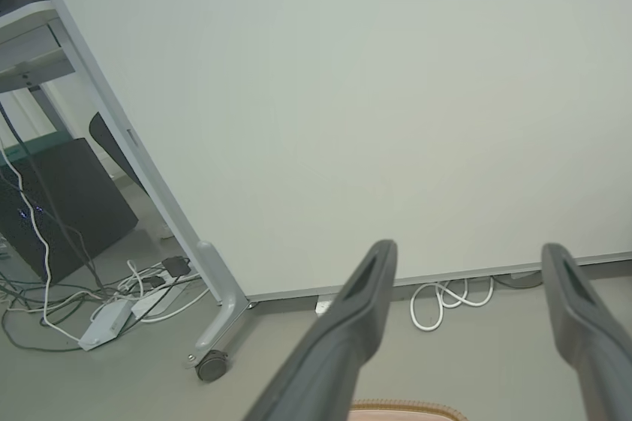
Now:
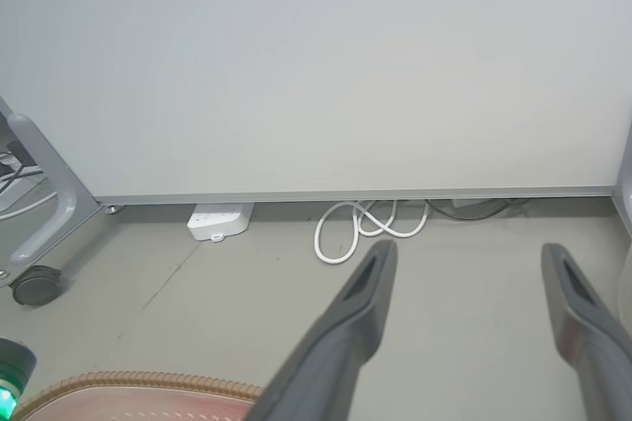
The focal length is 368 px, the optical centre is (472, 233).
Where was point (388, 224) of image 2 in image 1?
[464, 297]
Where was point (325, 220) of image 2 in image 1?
[415, 298]
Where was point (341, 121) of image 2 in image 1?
[431, 226]
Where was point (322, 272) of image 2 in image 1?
[421, 338]
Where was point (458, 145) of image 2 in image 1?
[514, 233]
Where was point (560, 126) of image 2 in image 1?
[586, 212]
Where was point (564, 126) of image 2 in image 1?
[589, 212]
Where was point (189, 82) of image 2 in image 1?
[329, 212]
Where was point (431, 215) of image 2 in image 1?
[496, 287]
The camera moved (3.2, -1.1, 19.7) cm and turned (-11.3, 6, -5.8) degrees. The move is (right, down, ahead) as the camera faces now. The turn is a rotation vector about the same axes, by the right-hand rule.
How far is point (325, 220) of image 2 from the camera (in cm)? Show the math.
In image 1: (415, 298)
Lens distortion: small
Corrected for the turn = (415, 298) rotated by (11.3, -6, 5.8) degrees = (373, 217)
Parallax in x = 373 - 325 = 48 px
Pixels from centre = 373 - 472 = -99 px
Depth = (focal length * move right - pixels from centre * move ahead) / parallax = (368 * 3.2 - (-99) * 19.7) / 48 = (1177.6 - (-1950.3)) / 48 = 3127.9 / 48 = 65.2 cm
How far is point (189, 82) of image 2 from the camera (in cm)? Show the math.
In image 1: (329, 212)
Lens distortion: too large to triangulate
Estimated depth: about 48.3 cm
